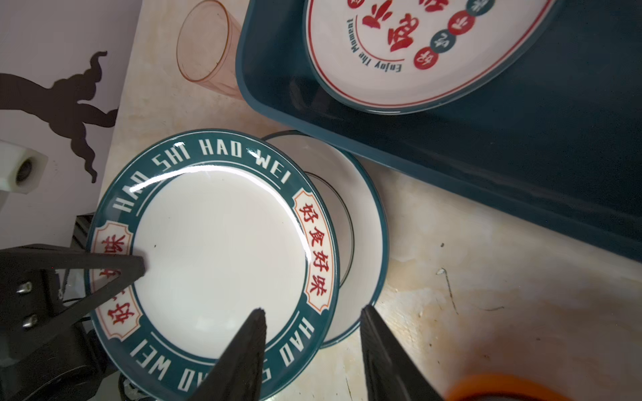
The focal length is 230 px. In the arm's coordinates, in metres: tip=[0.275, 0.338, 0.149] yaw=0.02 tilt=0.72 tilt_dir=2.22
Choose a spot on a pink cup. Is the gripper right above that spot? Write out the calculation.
Pink cup: pixel (204, 45)
Where the gripper would land: (369, 264)
Gap right in the picture ≈ -0.136 m
Gap up in the picture ≈ 0.191 m
Picture right, in the arm's axes = (cos(yaw), sin(yaw)) = (cos(0.02), sin(0.02)) = (1.000, 0.020)
Picture up, in the arm's axes = (-sin(yaw), cos(yaw)) = (-0.020, 1.000)
Move = gap right · picture right + gap up · picture up = -0.136 · (1.000, 0.020) + 0.191 · (-0.020, 1.000) = (-0.140, 0.188) m
New position = tip + move = (0.275, 0.338) + (-0.140, 0.188) = (0.135, 0.526) m
Length of the move = √((-0.140)² + 0.188²) = 0.234 m
Lined up (within 0.02 m)? 0.234 ≥ 0.02, so no
